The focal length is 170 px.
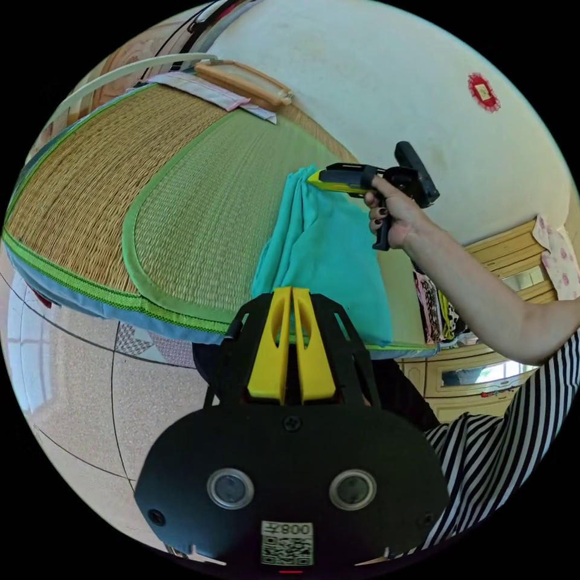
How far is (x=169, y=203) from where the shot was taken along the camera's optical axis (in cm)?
24.5

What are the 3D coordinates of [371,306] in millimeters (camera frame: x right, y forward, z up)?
(210, 428, -30)

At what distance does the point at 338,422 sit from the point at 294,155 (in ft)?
2.77

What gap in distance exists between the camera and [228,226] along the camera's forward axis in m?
0.33

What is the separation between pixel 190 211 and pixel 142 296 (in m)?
0.18

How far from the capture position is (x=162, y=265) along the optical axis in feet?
0.72

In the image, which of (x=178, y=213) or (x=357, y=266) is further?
(x=357, y=266)

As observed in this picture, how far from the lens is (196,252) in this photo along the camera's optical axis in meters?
0.27

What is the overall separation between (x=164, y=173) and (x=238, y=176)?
0.634 ft

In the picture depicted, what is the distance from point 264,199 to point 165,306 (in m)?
0.36

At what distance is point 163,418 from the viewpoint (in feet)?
2.32

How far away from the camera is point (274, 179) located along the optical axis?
466mm

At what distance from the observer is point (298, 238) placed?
14.45 inches

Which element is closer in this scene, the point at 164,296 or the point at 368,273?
the point at 164,296

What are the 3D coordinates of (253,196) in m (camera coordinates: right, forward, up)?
(-0.100, 0.392, 0.253)

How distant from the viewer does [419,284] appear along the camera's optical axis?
1.30 metres

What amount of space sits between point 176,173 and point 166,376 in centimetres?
108.7

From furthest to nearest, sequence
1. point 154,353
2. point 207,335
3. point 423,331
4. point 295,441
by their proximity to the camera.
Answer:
point 423,331 → point 154,353 → point 207,335 → point 295,441

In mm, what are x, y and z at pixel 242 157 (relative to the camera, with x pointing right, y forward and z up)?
(-150, 402, 412)

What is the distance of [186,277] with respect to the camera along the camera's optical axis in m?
0.25

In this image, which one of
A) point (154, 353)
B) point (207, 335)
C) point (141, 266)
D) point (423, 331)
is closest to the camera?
point (141, 266)

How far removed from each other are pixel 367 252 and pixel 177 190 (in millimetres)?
570

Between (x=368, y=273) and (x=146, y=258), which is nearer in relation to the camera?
(x=146, y=258)
